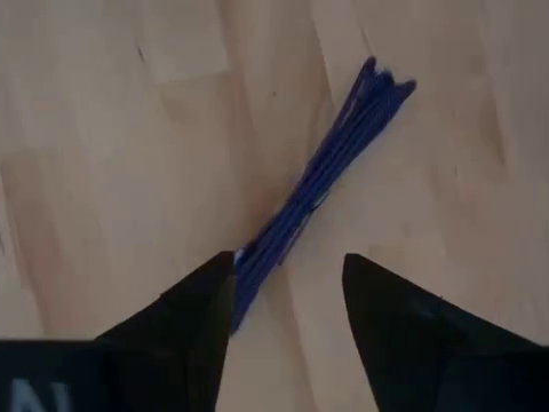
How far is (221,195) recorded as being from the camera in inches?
7.94

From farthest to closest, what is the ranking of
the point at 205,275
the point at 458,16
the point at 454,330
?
the point at 458,16 > the point at 205,275 > the point at 454,330

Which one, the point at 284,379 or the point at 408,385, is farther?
the point at 284,379

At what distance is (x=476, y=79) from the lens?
0.215 m

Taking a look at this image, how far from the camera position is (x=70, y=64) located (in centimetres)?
19.4

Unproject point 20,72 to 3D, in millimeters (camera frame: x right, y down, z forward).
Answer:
(-136, -71, 192)

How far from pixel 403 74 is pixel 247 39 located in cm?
8.9

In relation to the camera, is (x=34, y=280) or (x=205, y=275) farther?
(x=34, y=280)

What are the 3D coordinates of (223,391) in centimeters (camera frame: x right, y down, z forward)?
(-2.8, 10.3, 20.2)

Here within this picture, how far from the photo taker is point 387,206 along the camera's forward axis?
8.29 inches

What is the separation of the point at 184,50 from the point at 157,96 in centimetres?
2.9

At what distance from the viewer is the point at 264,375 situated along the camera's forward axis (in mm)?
204

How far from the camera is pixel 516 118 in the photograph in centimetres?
21.8

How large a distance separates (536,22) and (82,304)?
302 millimetres

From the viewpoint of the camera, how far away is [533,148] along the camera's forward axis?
8.61 inches

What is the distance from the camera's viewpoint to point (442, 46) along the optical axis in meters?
0.213
